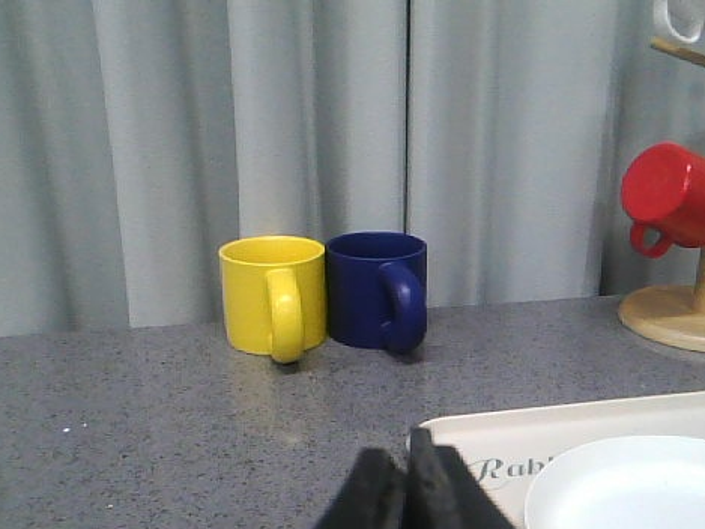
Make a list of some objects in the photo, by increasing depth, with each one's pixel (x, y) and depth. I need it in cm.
- yellow mug: [274, 296]; 57.0 cm
- dark blue mug: [375, 280]; 60.1 cm

